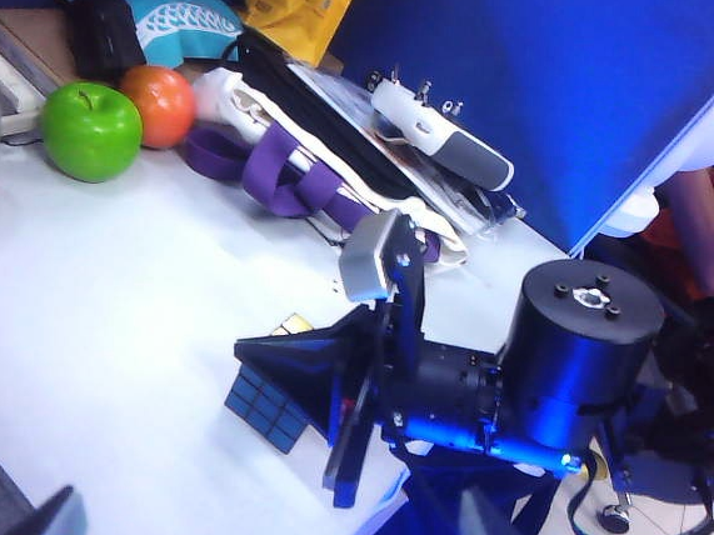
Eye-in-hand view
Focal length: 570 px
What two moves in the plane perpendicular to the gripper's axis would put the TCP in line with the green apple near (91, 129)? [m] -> left 0.182 m; down 0.045 m
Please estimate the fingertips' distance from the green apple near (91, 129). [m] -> 0.432 m
